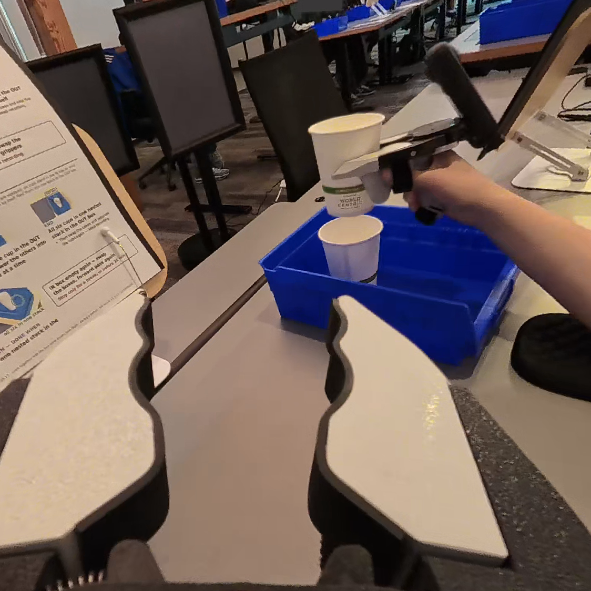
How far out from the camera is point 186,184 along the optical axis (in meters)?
2.196

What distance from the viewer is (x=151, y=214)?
3210mm

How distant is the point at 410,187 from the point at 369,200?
0.184 ft

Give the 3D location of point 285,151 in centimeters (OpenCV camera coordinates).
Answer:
(-4.5, -45.4, 138.2)

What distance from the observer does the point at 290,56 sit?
1.439 m

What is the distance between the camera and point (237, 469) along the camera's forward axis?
0.445 meters

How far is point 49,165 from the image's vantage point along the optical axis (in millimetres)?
458

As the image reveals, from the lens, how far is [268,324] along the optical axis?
25.67 inches

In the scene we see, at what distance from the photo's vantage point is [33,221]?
43.6 centimetres

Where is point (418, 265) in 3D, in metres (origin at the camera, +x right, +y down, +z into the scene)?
(0.187, -0.045, 0.709)

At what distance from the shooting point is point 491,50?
69.09 inches

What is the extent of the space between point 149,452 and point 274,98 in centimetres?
144.6

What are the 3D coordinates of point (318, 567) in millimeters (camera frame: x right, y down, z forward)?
(18, 235, 356)

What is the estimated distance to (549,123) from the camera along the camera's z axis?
1.049 metres
